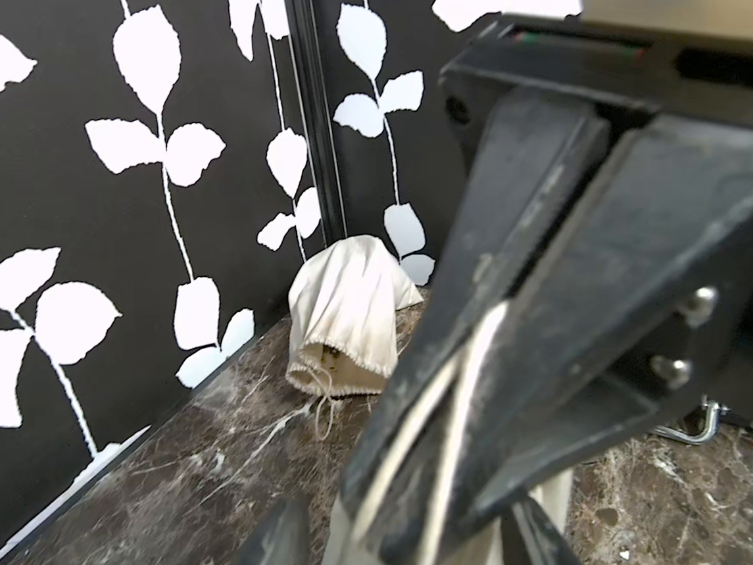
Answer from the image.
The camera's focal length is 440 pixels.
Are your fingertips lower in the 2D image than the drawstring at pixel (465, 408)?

Yes.

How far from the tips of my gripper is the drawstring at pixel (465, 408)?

Approximately 4.2 centimeters.

